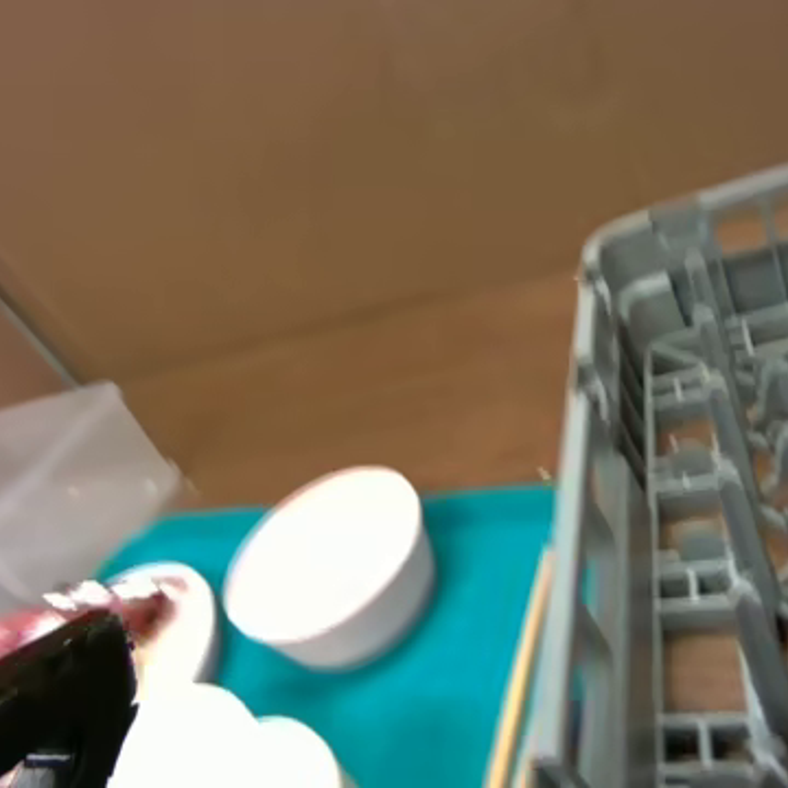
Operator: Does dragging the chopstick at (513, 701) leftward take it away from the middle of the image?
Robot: no
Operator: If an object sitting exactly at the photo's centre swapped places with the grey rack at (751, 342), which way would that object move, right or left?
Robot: right
